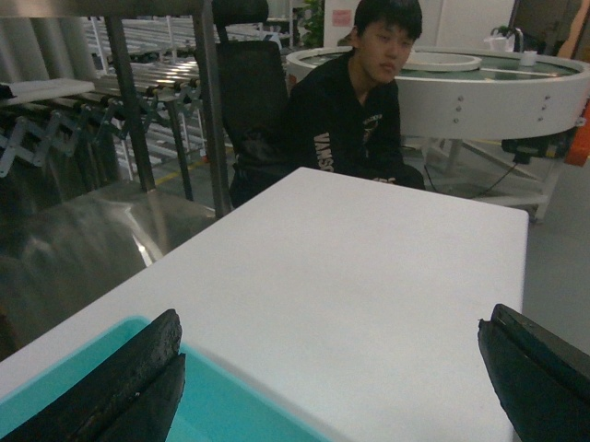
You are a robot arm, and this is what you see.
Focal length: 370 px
Question: Need depth of the table @ column 369, row 259 from the camera.
Answer: Around 22.1 inches.

Question: What's the depth of the steel shelf @ column 207, row 102 in this frame?
Answer: 40.4 inches.

Question: please estimate depth for the spot at column 380, row 268
Answer: It's 21.3 inches away.

Question: Compute the norm of the vector from the table @ column 369, row 259 to the steel shelf @ column 207, row 102.
Answer: The distance is about 28.0 inches.

Question: Is the spot at column 164, row 89 nearer to the point the photo was taken from than the spot at column 25, row 426? Answer yes or no.
Answer: no

